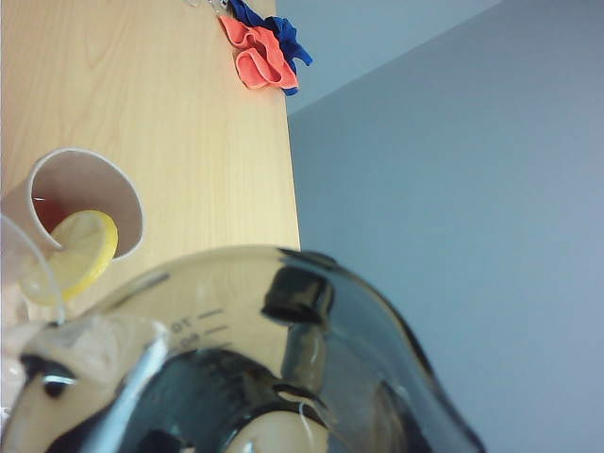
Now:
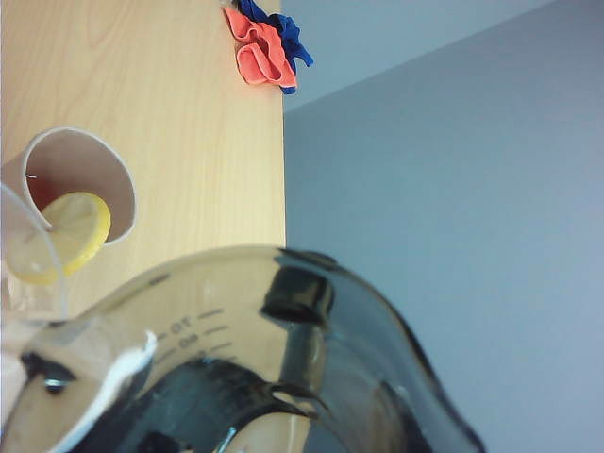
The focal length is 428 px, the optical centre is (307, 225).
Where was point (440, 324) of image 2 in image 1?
[464, 312]
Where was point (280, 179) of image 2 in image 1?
[289, 181]
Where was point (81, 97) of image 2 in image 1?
[84, 117]
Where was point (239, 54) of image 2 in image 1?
[237, 60]
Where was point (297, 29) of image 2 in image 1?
[294, 30]
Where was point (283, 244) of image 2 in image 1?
[296, 248]
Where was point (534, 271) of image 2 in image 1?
[557, 251]
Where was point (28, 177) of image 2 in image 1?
[36, 200]
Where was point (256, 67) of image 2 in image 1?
[255, 71]
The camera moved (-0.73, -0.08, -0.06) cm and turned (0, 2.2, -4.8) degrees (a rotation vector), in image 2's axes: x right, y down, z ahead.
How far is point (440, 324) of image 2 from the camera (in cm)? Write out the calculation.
Match in image 1: (464, 312)
Lens distortion: small
Corrected for the turn = (464, 312) rotated by (0, -2.2, 4.8) degrees = (438, 323)
Shift in x = 438 - 440 = -2 px, too small to triangulate
Depth by eye ≈ 150.6 cm
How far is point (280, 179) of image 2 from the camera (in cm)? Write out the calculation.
Match in image 1: (289, 181)
Lens distortion: small
Corrected for the turn = (289, 181) rotated by (0, -2.2, 4.8) degrees = (276, 179)
Shift in x = 276 - 280 = -4 px, too small to triangulate
Depth by eye ≈ 74.3 cm
